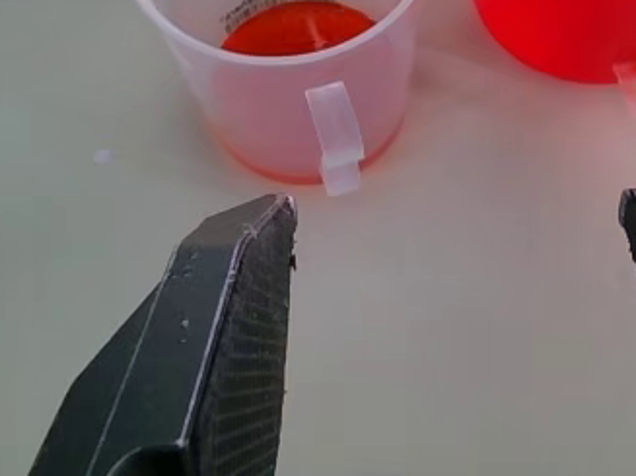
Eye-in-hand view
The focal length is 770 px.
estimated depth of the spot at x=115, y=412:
6 cm
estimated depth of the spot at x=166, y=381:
7 cm
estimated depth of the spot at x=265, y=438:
8 cm
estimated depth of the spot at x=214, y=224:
9 cm
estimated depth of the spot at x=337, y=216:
24 cm
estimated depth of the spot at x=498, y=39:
26 cm
